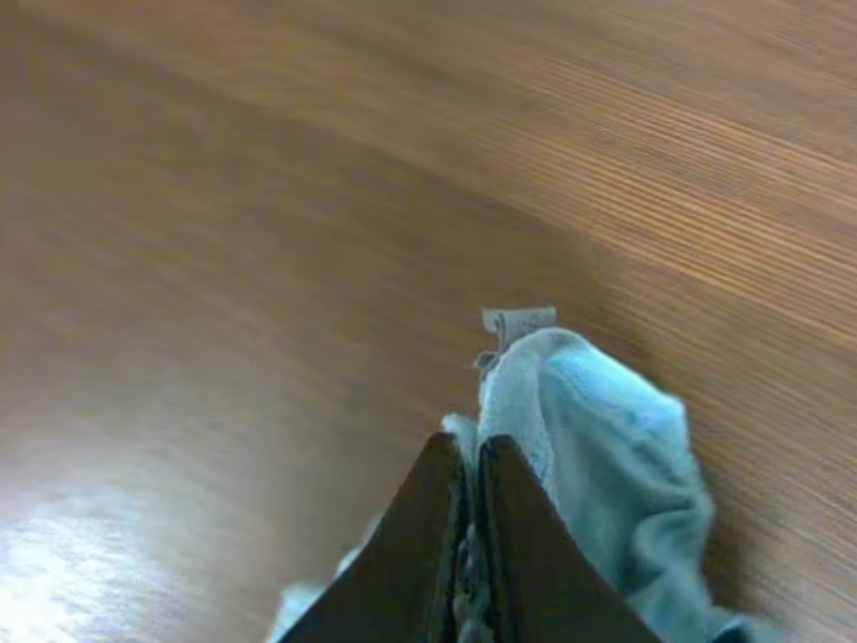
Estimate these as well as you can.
Input: Please estimate the fingertips' distance from the cloth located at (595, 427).
Output: The separation between the fingertips and the cloth measures 9 cm.
